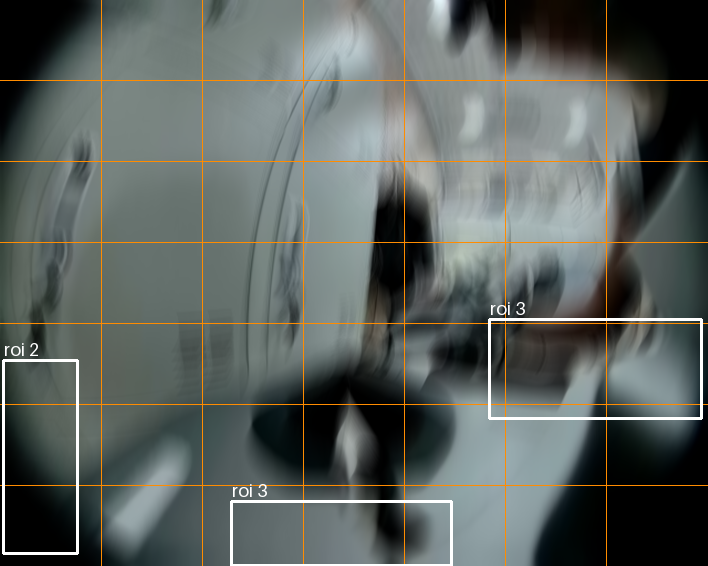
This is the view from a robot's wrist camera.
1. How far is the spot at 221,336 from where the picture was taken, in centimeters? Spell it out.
Seventeen centimetres.
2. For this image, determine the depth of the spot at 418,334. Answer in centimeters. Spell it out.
Eighteen centimetres.
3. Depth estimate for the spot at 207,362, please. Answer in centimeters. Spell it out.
Sixteen centimetres.
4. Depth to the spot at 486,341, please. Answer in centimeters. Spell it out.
Sixteen centimetres.
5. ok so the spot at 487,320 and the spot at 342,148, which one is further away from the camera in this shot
The spot at 342,148.
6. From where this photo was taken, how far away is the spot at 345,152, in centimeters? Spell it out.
Thirty-one centimetres.
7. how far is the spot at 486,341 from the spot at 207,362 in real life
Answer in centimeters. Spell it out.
Thirty-four centimetres.
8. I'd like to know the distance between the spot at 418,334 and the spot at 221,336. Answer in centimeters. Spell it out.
Twenty-four centimetres.
